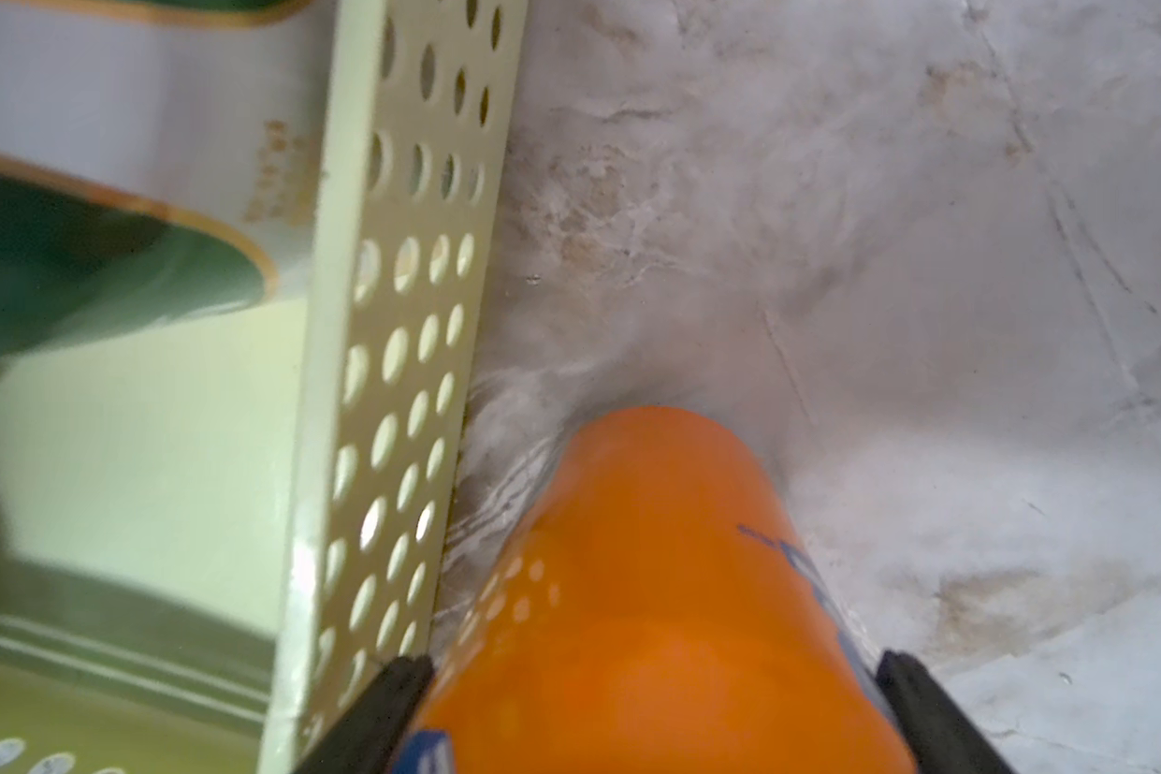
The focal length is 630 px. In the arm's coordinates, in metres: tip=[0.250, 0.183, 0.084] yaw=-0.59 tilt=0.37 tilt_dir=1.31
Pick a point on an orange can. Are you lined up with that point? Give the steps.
Orange can: pixel (653, 714)
Where the gripper would land: (692, 504)
Offset right in the picture ≈ 0.002 m
Offset up in the picture ≈ 0.018 m (measured parallel to the ground, though from here the point appears below the landing spot)
Picture right, in the arm's axes = (cos(yaw), sin(yaw)) = (cos(-0.59), sin(-0.59)) = (0.831, -0.556)
Picture up, in the arm's axes = (-sin(yaw), cos(yaw)) = (0.556, 0.831)
Move = offset right × picture right + offset up × picture up = 0.002 × (0.831, -0.556) + 0.018 × (0.556, 0.831) = (0.012, 0.014) m
Target = tip + move = (0.250, 0.183) + (0.012, 0.014) = (0.262, 0.197) m
Distance to move = √(0.012² + 0.014²) = 0.018 m
Lined up (within 0.02 m)? 0.018 < 0.02, so yes
